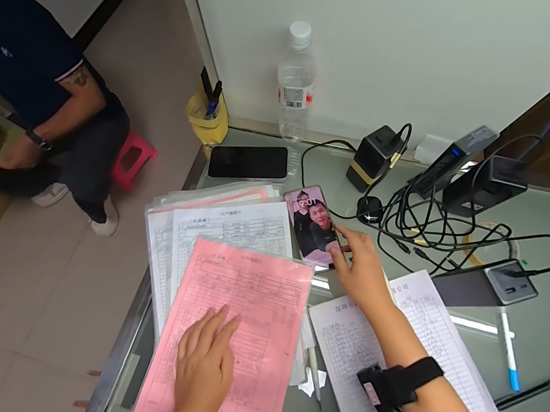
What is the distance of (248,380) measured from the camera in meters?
0.395

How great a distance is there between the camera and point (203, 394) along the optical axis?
0.352 m

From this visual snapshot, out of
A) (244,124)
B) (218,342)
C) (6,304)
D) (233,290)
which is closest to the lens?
(218,342)

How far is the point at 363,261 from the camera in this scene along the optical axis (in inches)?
15.24

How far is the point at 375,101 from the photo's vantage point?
0.540 m

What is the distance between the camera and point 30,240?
1.401 metres

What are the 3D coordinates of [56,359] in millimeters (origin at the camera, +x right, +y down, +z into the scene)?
(-1271, 894, 1485)

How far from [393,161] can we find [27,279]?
1.969 metres

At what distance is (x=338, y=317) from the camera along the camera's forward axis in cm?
42.5

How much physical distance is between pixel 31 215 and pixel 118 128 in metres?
0.776

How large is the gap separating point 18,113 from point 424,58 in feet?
5.046

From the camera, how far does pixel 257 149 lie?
0.646 m

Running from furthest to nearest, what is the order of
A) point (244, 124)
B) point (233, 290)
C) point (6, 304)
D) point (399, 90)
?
point (6, 304) > point (244, 124) > point (399, 90) > point (233, 290)

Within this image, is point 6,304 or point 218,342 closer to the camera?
point 218,342

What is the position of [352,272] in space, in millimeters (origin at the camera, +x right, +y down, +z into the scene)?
(118, 101, 389)

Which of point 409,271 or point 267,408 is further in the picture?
point 409,271

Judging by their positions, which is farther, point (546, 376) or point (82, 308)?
point (82, 308)

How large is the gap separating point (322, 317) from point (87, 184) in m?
0.968

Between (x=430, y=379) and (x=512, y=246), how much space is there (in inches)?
12.10

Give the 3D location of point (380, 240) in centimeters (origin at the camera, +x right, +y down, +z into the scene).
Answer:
(19.2, 6.3, 46.6)

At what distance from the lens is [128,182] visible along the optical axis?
1290 millimetres

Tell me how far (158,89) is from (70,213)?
85.0cm

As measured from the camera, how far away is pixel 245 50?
1.622 feet
